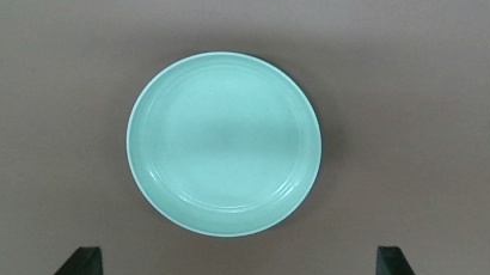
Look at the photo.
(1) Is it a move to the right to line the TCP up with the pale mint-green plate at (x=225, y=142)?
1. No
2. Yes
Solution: 1. No
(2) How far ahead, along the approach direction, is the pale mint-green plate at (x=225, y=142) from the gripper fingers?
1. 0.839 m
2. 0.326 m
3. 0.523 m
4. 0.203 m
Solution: 2. 0.326 m
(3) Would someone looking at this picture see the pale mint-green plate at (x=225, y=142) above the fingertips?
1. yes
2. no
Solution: 1. yes
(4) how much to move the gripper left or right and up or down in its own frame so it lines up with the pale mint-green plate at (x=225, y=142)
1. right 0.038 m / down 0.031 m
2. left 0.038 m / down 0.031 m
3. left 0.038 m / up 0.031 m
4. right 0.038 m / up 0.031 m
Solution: 2. left 0.038 m / down 0.031 m
